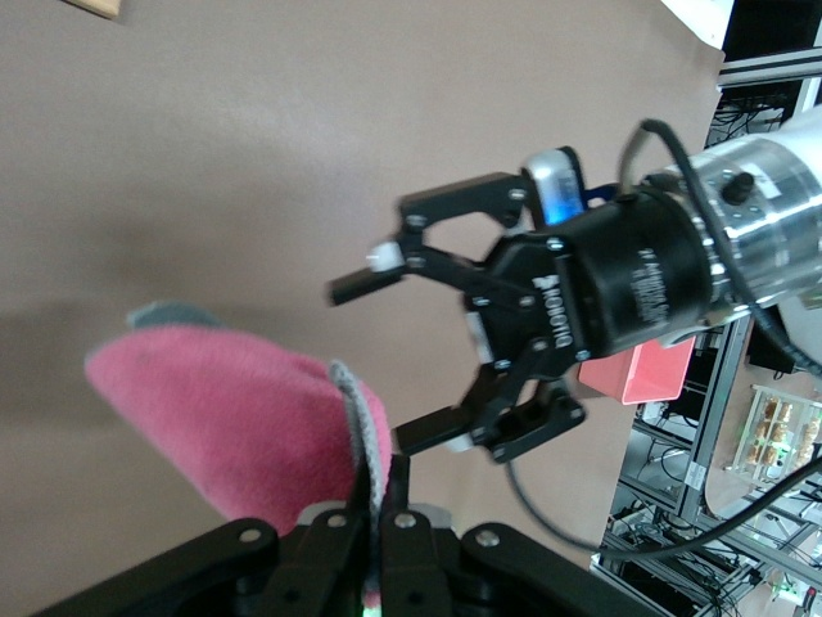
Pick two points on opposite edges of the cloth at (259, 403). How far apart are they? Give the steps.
True size ≈ 6.6 cm
Edges: (187, 477), (306, 356)
Size in the image = √((306 - 187)² + (477 - 356)²) = 170 px
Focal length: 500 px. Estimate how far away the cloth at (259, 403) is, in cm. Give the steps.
Depth = focal length × true size / size in the image = 500 × 6.6 / 170 = 19.4 cm
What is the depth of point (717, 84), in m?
1.031
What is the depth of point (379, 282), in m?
0.234
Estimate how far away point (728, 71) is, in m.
1.026
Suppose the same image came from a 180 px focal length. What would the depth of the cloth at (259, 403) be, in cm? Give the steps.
Depth = focal length × true size / size in the image = 180 × 6.6 / 170 = 7.0 cm
